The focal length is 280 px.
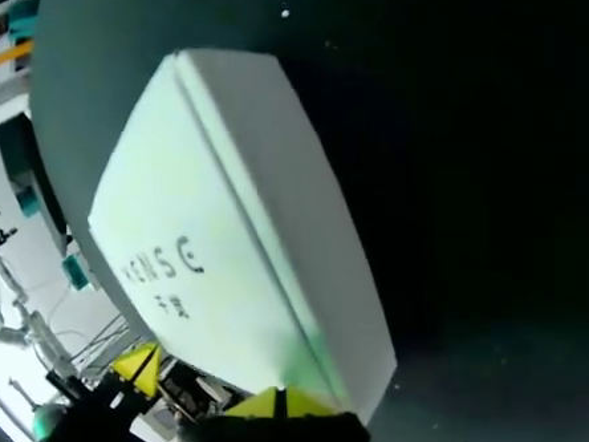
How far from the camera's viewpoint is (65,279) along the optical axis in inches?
84.05

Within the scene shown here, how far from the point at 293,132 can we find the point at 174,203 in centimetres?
4.6

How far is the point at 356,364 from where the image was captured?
0.287ft

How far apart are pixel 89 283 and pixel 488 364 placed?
297.8cm

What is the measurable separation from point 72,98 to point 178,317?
27.4 centimetres

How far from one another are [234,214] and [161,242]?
0.06 metres

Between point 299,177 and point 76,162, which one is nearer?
point 299,177

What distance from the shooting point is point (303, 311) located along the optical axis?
7.6 centimetres

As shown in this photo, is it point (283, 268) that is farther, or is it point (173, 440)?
point (173, 440)

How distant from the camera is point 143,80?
0.13m

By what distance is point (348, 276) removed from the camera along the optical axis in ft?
0.29

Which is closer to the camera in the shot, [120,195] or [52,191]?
[120,195]

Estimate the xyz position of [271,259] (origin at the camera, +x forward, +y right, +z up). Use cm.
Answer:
(7.4, -0.6, -1.0)

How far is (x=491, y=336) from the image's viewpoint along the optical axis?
0.08m

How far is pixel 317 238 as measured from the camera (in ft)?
0.27

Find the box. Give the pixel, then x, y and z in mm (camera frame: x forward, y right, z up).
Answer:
(232, 246), at (79, -18, -7)

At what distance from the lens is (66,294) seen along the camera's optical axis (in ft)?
6.96

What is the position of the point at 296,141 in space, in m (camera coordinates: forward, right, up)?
(0.083, 0.001, 0.024)
